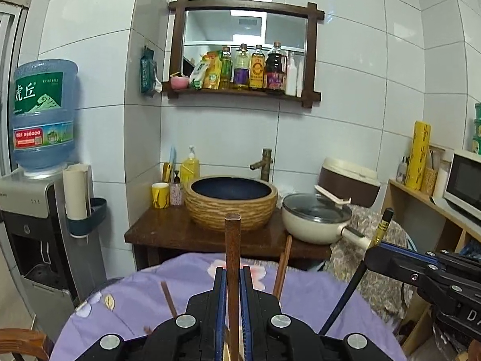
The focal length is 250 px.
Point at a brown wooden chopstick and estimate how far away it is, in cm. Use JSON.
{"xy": [233, 257], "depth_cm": 12.1}
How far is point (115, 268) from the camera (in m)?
1.029
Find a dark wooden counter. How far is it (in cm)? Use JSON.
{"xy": [170, 229], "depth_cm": 94.7}
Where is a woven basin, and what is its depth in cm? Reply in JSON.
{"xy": [233, 201], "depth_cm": 86.2}
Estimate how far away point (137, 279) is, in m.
0.609
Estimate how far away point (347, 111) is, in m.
1.113
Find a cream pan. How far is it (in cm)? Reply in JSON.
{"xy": [315, 221], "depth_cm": 82.6}
